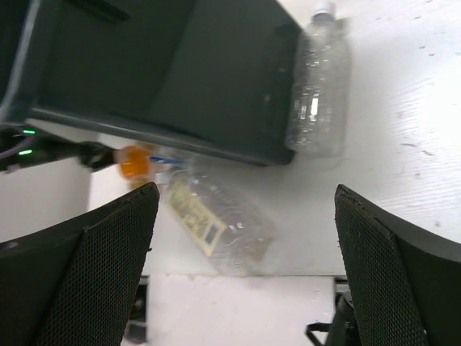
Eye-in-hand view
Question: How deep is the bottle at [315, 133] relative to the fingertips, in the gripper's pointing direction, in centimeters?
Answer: 20 cm

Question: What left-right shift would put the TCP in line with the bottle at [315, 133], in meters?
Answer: Right 0.08 m

